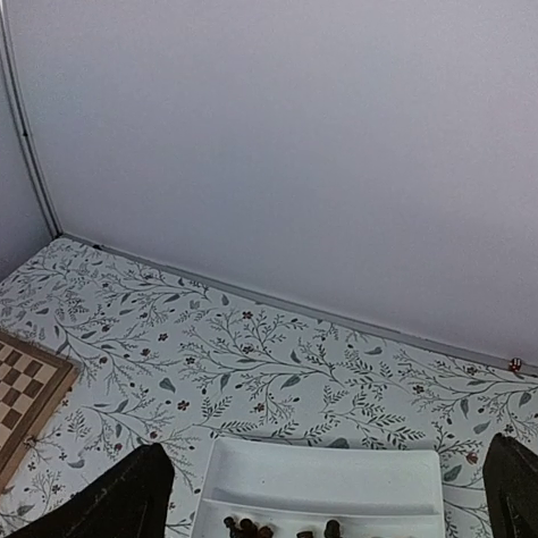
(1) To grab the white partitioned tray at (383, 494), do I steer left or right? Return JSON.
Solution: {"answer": "right"}
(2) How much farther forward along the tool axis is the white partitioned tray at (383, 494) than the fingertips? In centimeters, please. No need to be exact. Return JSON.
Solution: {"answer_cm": 18}
